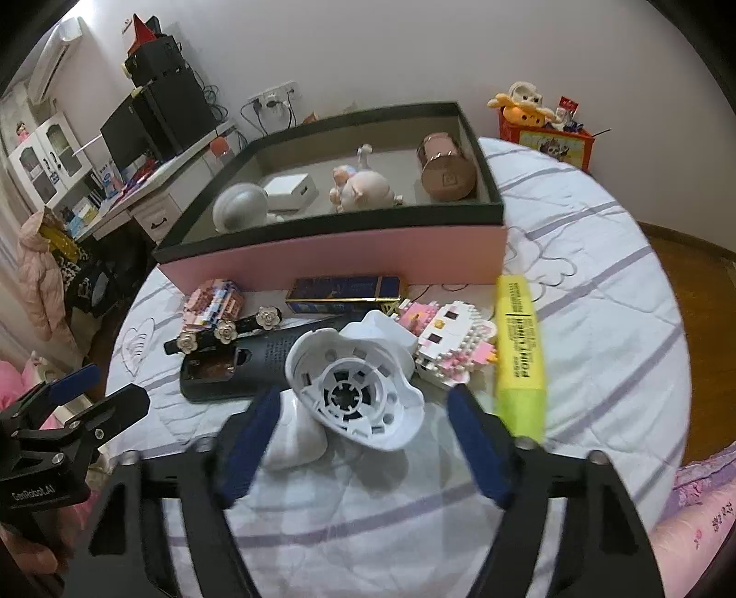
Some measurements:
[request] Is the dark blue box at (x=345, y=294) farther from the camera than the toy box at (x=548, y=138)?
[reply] no
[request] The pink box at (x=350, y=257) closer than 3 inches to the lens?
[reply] no
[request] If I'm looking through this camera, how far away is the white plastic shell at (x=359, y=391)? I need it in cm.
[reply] 12.0 centimetres
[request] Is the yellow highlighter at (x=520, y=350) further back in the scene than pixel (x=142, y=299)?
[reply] no
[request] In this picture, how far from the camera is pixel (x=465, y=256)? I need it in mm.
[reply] 156 millimetres
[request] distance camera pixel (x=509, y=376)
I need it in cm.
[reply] 12.0 centimetres
